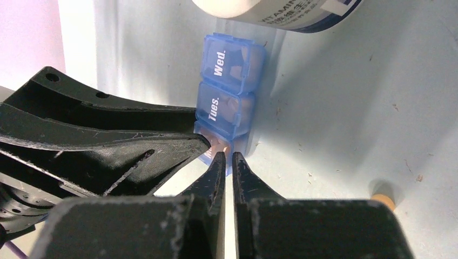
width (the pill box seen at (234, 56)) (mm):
38
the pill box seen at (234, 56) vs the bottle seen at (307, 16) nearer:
bottle
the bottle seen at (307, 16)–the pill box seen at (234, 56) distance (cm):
5.5
